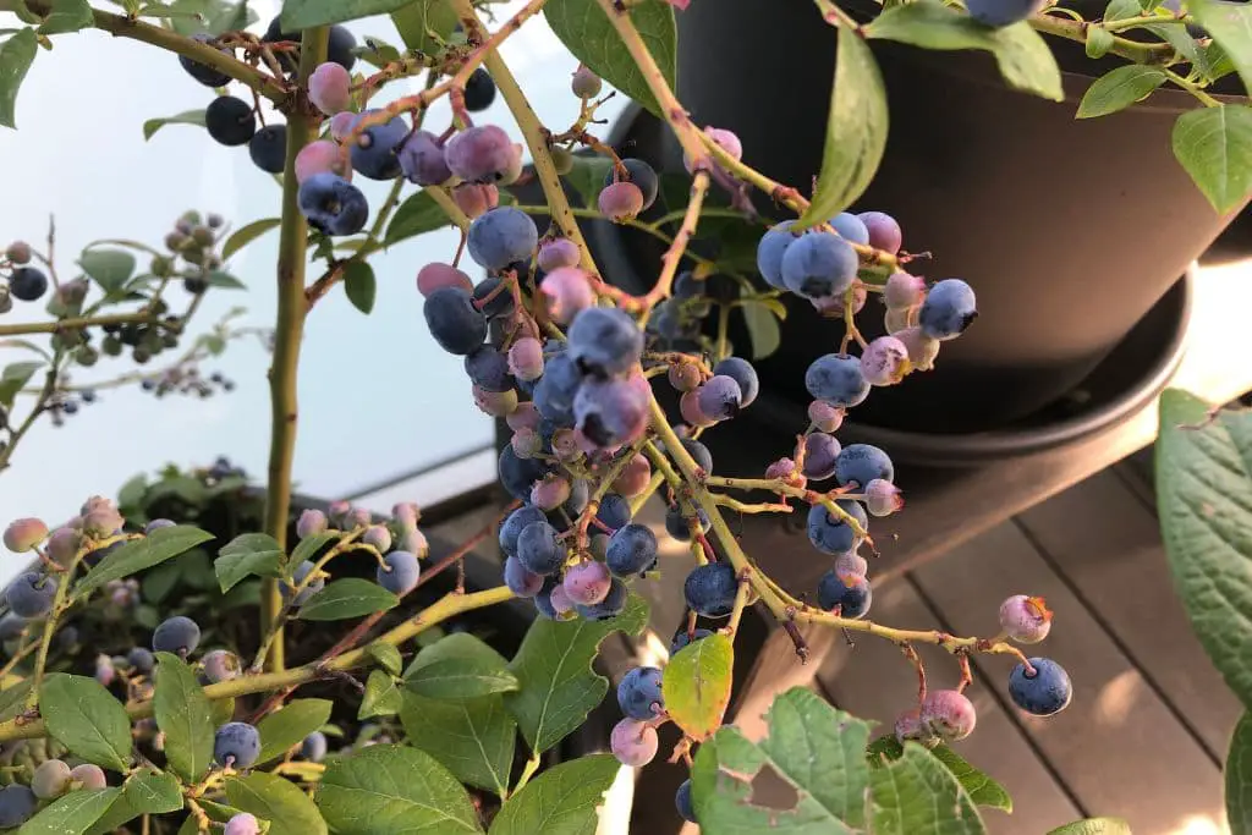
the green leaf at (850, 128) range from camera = 23.6 cm
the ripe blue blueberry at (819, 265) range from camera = 26.0 cm
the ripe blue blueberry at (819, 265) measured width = 1.4 cm
